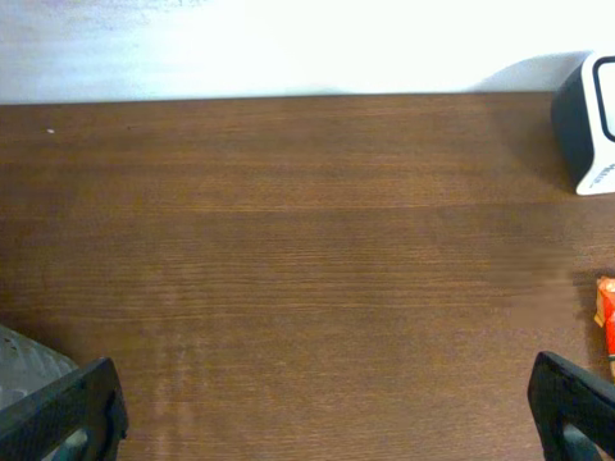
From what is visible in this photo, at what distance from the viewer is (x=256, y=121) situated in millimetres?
476

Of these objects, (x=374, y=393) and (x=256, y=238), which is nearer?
(x=374, y=393)

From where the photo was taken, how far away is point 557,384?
3.15 inches

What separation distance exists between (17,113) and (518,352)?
59.3 cm

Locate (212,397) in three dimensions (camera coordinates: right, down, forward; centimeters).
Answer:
(-8.2, 14.4, 36.1)

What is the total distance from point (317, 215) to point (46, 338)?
0.901ft

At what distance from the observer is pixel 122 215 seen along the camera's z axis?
1.428ft

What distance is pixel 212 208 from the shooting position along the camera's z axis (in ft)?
1.427

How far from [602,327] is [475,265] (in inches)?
4.84

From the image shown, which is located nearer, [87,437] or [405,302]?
[87,437]

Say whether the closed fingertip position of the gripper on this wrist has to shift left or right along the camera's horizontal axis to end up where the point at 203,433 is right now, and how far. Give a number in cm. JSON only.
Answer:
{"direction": "left", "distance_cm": 9.1}

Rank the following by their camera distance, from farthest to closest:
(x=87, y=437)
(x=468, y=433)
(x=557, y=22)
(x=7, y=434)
(x=557, y=22) → (x=468, y=433) → (x=87, y=437) → (x=7, y=434)

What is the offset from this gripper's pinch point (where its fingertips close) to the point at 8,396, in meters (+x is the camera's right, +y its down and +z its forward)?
(-0.169, 0.058, 0.141)

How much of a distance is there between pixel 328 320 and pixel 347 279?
0.142 feet

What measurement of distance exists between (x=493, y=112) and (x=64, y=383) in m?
0.497

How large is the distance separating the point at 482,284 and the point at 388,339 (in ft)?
0.348

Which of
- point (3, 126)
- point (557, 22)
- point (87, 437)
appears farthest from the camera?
point (3, 126)

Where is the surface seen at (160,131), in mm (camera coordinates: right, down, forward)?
(-164, -112, 476)

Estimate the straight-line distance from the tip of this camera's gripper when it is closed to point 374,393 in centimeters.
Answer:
28.7

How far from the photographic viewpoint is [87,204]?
1.451 ft

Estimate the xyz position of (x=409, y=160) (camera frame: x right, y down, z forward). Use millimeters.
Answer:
(111, -76, 448)

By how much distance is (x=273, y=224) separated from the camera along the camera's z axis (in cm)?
42.4

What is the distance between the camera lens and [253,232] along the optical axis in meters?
0.422

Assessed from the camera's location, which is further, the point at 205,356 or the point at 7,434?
the point at 205,356

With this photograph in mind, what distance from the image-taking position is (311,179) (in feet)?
1.453

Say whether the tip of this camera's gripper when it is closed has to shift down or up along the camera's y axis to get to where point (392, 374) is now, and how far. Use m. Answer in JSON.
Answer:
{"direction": "down", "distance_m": 0.093}

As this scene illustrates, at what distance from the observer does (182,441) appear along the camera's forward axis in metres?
0.348
